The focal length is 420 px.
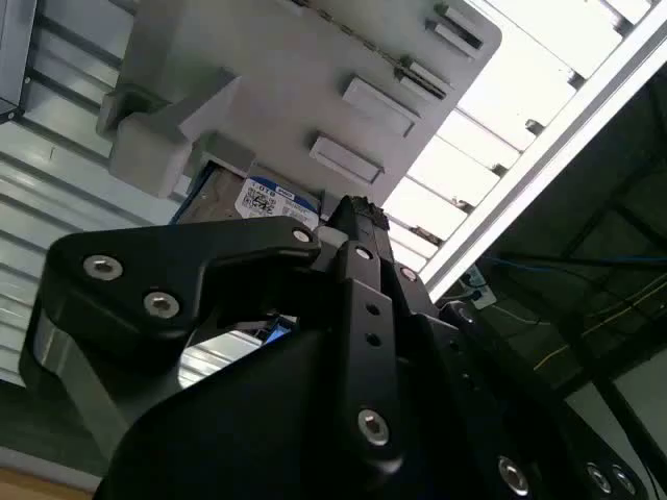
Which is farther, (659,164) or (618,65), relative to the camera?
(659,164)

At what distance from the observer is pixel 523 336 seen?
59.44 inches

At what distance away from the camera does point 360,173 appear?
319mm

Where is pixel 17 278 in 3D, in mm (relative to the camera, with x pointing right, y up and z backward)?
(-307, -30, -399)

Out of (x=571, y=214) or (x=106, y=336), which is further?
(x=571, y=214)

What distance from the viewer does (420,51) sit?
27.8 cm

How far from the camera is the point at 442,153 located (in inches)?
12.79

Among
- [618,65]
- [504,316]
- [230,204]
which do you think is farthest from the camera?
[504,316]

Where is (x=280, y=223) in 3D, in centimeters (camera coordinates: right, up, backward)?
(-1.4, 0.7, -11.4)

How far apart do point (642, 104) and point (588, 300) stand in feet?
2.09

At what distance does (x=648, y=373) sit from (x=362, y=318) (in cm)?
166.4

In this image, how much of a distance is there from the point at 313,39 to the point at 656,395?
1.56m

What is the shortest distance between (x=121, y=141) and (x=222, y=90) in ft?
0.34

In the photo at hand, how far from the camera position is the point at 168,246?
8.4 cm

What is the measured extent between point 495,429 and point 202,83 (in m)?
0.29

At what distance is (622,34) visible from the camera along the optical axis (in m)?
0.28

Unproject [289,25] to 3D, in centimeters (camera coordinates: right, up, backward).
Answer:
(-2.8, 14.7, -27.2)

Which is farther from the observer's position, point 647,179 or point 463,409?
point 647,179

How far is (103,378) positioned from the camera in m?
0.07

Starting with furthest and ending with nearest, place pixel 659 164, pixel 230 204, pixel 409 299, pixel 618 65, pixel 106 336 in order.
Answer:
pixel 659 164
pixel 618 65
pixel 230 204
pixel 409 299
pixel 106 336

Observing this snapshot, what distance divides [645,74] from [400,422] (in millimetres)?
342

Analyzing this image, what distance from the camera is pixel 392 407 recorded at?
0.07m

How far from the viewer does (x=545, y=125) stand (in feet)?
1.02
